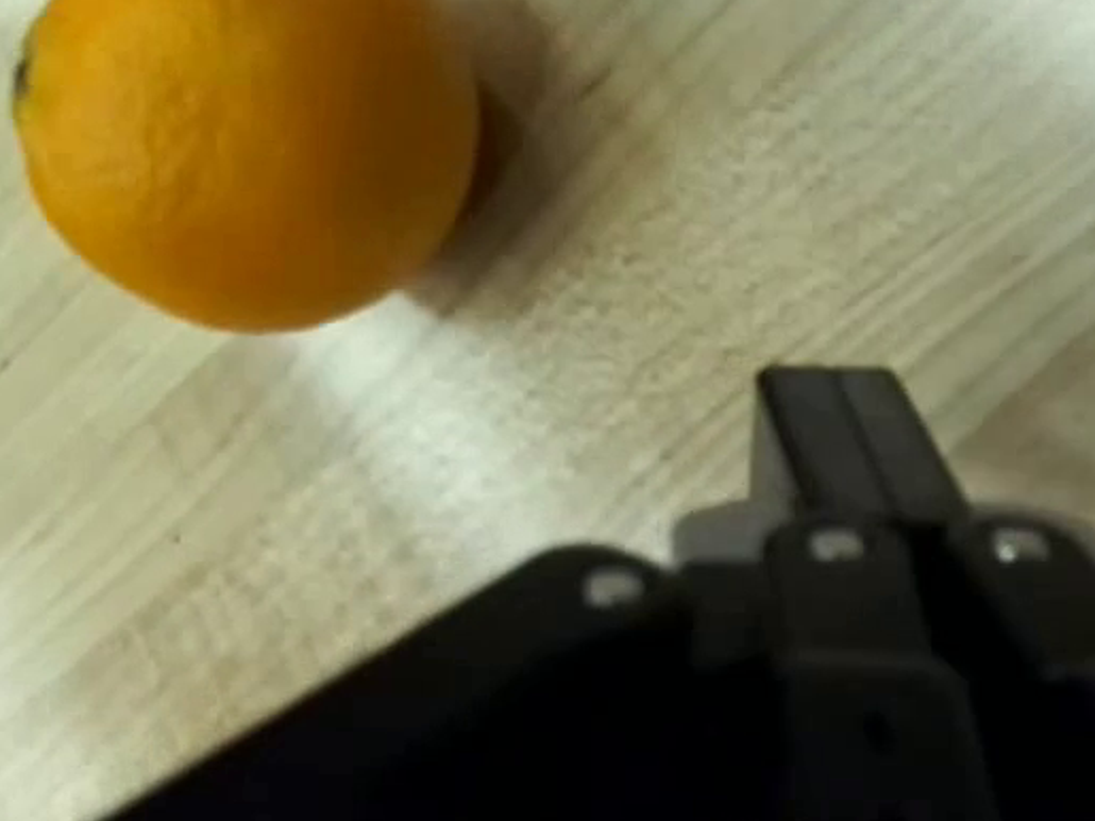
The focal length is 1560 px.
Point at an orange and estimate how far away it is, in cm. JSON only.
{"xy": [251, 118], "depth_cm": 17.4}
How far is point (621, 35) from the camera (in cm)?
20.8
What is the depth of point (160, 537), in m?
0.259
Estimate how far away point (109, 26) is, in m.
0.175
